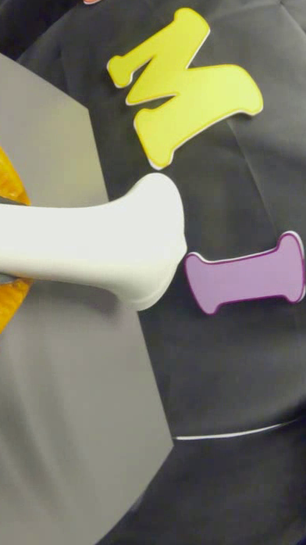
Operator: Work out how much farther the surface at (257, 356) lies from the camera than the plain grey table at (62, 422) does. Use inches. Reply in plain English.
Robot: Relative to the camera, the surface at (257, 356) is deeper than the plain grey table at (62, 422) by 11.5 in.
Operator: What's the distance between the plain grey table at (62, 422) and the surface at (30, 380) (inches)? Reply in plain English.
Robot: The straight-line distance between the plain grey table at (62, 422) and the surface at (30, 380) is 1.8 in.
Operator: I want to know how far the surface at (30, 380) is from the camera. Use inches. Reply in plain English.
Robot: Seen from the camera, the surface at (30, 380) lies at a depth of 5.6 in.
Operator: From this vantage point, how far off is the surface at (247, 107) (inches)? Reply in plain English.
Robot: From where the picture was taken, the surface at (247, 107) is about 15.1 in away.
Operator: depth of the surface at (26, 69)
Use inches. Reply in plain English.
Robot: The surface at (26, 69) has a depth from the camera of 7.7 in.
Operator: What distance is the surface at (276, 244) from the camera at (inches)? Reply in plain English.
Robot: The depth at the surface at (276, 244) is 16.6 in.
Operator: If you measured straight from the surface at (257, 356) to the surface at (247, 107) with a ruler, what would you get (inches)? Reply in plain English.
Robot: Going straight from the surface at (257, 356) to the surface at (247, 107) covers 19.3 in.
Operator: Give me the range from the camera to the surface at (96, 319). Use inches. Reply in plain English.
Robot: The distance from the camera to the surface at (96, 319) is 9.3 in.
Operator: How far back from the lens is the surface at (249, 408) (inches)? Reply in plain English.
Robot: The camera is separated from the surface at (249, 408) by 17.2 in.
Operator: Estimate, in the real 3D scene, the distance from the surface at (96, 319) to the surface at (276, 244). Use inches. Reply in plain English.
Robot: The distance from the surface at (96, 319) to the surface at (276, 244) is 15.4 in.
